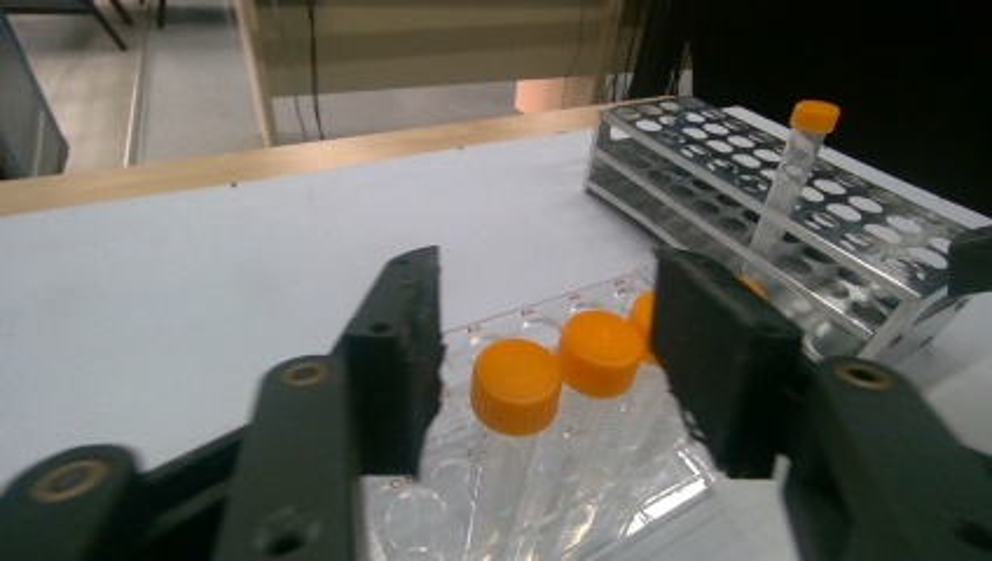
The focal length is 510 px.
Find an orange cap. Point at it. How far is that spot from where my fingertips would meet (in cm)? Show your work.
Where the fingertips would meet: at (541, 289), depth ≈ 11.2 cm
Orange cap: at (515, 372), depth ≈ 11.5 cm
Ahead = object depth - fingertip depth = 11.5 - 11.2 = 0.3 cm
Right of the fingertips ≈ -0.5 cm
Down from the fingertips ≈ 1.9 cm
Straight-line distance = √(ahead² + right² + down²) = √(0.3² + (-0.5)² + 1.9²) = 2.0 cm
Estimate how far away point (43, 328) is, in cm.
26.9
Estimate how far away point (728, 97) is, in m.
1.408
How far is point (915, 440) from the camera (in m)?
0.056
